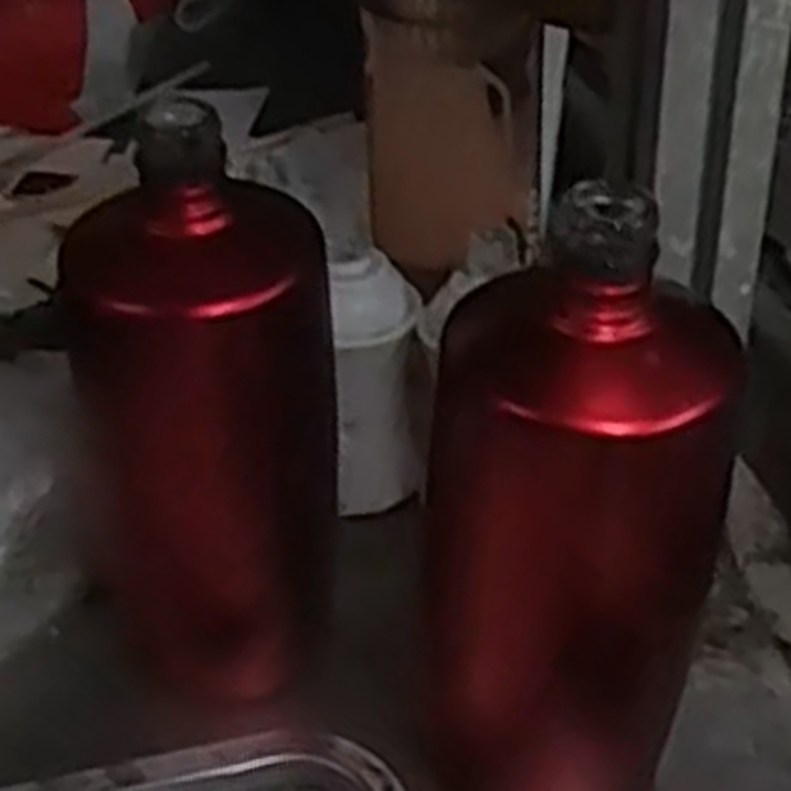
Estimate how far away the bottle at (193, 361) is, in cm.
46.1
